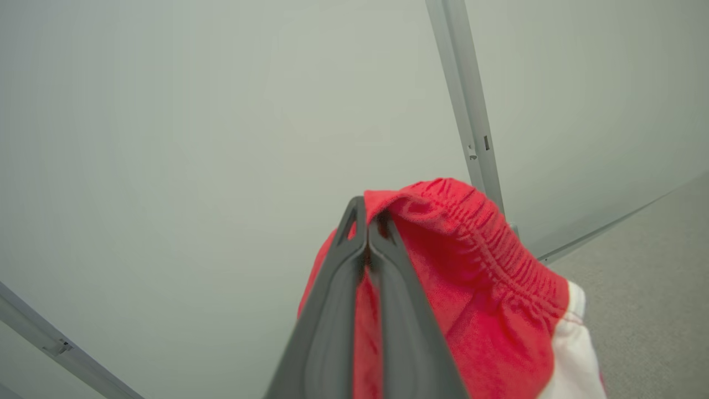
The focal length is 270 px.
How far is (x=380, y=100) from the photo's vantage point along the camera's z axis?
50.3cm

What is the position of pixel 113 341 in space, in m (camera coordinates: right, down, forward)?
(-0.558, 0.351, 0.587)

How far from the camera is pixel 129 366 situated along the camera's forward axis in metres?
0.618

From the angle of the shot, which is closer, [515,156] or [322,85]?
[322,85]

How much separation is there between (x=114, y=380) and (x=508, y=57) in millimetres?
1156

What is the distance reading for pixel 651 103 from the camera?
606 mm

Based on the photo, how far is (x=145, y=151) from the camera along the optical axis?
46.3 cm

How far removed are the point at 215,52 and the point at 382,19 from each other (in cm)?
28.2

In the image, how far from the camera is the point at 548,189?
2.126ft

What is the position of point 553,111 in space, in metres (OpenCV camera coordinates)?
(0.429, -0.170, 0.577)

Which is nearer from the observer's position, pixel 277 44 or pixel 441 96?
pixel 277 44

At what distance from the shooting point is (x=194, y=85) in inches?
17.30

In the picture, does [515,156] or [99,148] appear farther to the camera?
[515,156]

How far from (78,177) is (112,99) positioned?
0.164m

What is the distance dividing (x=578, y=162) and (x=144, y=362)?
115.1cm

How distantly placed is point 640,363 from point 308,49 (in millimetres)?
605

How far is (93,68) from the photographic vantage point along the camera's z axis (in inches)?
15.74

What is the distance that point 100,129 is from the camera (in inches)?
17.21

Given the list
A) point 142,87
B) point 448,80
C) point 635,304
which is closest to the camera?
point 635,304

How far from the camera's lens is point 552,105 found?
1.879ft

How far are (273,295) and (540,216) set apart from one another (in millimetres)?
680

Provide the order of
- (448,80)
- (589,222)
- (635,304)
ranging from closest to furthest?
(635,304)
(448,80)
(589,222)

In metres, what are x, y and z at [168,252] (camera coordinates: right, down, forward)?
(-0.380, 0.129, 0.536)
